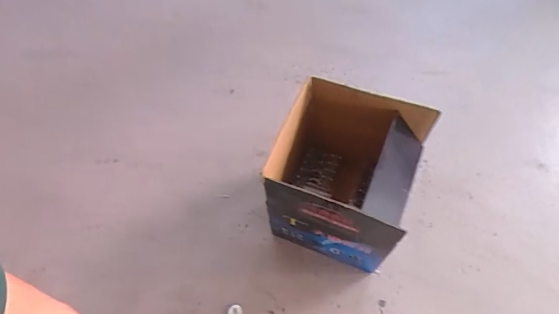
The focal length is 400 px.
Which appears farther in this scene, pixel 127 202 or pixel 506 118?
pixel 506 118

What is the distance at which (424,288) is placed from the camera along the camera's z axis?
1.33 meters

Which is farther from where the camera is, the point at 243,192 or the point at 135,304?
the point at 243,192

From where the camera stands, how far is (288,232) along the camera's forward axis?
1302mm

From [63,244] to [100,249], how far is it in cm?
18.6

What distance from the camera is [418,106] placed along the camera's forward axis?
109.6 cm

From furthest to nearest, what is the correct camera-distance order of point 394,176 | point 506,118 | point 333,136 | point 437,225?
point 506,118 > point 437,225 > point 333,136 > point 394,176

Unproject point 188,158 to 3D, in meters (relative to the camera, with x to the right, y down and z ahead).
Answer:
(-0.329, 0.006, 1.449)

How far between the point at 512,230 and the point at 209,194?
3.591 ft

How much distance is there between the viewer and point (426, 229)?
56.31 inches

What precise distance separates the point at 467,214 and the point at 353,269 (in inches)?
19.02

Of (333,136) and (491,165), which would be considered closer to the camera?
(333,136)

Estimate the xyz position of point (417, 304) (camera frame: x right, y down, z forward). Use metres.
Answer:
(0.445, 0.478, 1.300)

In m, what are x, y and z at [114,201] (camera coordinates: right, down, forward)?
(-0.633, 0.169, 1.539)

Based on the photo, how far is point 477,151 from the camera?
61.89 inches

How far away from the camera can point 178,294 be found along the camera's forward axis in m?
1.33

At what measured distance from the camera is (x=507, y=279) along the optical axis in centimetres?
135.1

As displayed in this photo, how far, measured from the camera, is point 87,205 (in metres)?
1.61

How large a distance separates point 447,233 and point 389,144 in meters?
0.51

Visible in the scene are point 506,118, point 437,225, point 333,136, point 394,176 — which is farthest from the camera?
point 506,118

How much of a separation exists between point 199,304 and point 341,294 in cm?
46.6

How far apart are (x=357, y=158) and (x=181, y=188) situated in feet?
2.11

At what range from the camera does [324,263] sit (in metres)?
1.36
